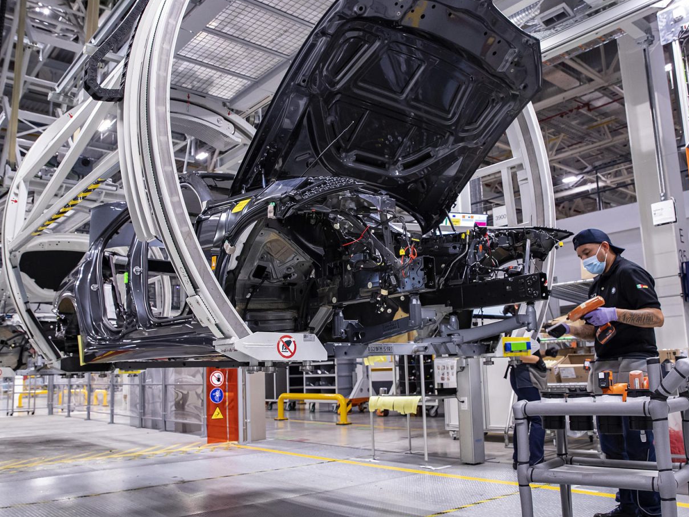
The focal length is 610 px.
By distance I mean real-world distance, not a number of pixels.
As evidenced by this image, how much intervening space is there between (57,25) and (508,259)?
23.5 ft

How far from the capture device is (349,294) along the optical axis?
3.25 meters

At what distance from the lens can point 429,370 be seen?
11.6m

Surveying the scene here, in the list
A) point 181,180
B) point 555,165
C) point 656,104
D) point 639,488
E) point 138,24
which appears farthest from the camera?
point 555,165

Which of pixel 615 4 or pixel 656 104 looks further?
pixel 656 104

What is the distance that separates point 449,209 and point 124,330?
8.16ft

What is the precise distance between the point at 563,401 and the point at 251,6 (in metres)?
3.76

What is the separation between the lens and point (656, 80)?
689 centimetres

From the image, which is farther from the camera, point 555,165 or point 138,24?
point 555,165

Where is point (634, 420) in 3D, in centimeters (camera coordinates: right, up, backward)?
(133, -74, -274)

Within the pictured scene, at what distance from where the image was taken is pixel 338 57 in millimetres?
3218

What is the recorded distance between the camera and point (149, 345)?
4084mm

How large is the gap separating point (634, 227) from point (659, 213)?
623cm

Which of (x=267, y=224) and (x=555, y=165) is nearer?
(x=267, y=224)

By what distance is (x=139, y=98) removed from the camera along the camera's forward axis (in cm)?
289

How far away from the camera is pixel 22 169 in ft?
18.9

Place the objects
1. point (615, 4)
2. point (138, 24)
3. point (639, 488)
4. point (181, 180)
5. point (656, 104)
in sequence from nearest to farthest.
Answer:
point (639, 488) < point (138, 24) < point (181, 180) < point (615, 4) < point (656, 104)

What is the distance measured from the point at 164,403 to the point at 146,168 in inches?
373

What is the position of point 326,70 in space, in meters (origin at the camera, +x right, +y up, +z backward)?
(-0.09, 1.00, -3.26)

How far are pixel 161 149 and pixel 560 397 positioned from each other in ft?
7.62

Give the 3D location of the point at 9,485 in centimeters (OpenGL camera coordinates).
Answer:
(-321, -218, -602)

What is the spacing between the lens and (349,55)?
3236mm

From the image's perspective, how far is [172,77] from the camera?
5.32 metres
